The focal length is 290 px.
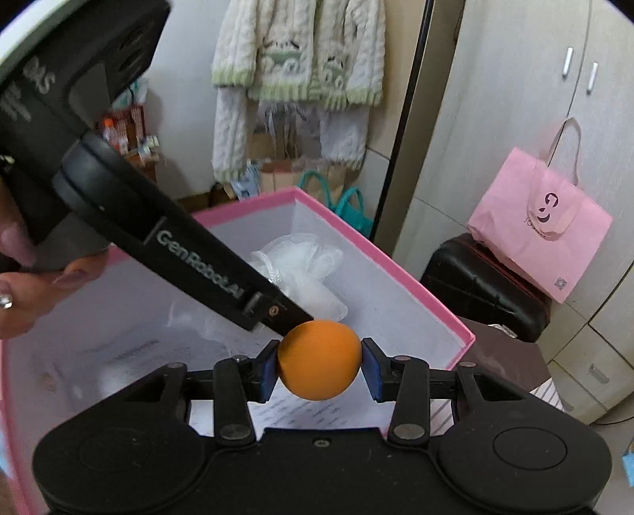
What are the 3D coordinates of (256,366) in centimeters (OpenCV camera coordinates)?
(-2.3, 3.1, 10.2)

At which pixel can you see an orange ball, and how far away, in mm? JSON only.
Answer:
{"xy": [319, 360], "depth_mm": 116}

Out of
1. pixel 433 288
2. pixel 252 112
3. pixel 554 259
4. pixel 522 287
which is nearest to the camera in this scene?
pixel 554 259

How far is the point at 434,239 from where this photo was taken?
0.911 m

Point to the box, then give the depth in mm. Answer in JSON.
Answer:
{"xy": [396, 269], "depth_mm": 209}

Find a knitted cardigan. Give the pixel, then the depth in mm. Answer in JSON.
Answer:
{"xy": [297, 67], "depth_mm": 685}

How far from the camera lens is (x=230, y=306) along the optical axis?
3.82 inches

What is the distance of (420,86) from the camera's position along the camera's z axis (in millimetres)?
814

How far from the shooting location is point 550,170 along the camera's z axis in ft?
1.669

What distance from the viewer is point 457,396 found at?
0.082 meters

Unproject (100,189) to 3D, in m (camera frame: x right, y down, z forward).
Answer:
(-0.055, -0.022, 0.056)

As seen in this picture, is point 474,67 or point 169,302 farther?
point 474,67

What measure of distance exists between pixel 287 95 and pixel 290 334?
83.2 centimetres

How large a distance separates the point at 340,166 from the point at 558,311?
0.924 m

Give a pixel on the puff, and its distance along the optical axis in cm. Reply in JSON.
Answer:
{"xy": [304, 261], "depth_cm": 17.0}

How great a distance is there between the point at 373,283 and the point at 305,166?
0.921 m

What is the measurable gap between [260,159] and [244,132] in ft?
1.566

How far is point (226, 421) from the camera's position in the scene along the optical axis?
0.061m

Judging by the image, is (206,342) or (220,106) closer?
(206,342)

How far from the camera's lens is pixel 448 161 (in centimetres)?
75.9

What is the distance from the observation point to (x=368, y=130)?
103.5 cm
